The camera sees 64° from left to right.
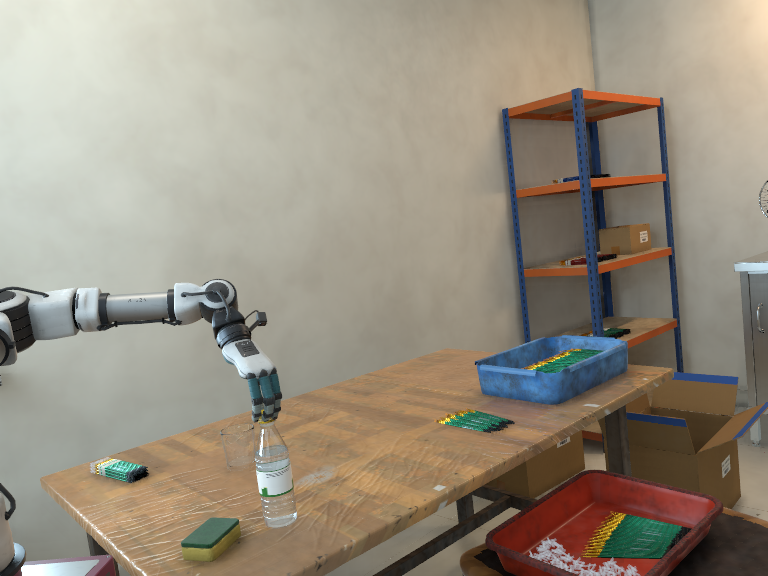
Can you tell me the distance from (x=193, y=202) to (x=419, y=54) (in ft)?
4.453

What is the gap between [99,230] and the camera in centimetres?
192.4

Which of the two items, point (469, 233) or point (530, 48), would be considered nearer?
point (469, 233)

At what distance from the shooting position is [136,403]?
1.994m

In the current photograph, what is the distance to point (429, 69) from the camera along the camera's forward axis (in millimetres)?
2903

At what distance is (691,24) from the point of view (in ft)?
11.208

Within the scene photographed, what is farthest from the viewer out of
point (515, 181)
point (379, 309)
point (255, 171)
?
point (515, 181)

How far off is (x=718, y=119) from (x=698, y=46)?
423 millimetres

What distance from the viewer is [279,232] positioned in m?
2.354

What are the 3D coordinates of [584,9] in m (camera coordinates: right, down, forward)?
(1.244, -1.728, 3.813)

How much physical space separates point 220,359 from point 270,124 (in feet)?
2.952

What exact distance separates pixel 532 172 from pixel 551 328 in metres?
0.898

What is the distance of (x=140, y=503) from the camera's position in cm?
133.6

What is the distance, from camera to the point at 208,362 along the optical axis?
2.159m

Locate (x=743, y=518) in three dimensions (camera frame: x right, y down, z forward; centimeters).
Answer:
(84.0, 53.9, 143.6)

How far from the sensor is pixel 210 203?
7.116 ft

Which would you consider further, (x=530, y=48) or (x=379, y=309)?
(x=530, y=48)

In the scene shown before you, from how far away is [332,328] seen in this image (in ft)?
8.255

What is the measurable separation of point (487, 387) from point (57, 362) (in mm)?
1288

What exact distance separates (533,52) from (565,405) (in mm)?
2462

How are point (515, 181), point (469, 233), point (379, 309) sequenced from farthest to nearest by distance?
point (515, 181) → point (469, 233) → point (379, 309)

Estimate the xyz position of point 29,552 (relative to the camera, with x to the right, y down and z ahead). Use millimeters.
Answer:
(-1032, 770, 1789)

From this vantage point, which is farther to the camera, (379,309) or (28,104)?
(379,309)
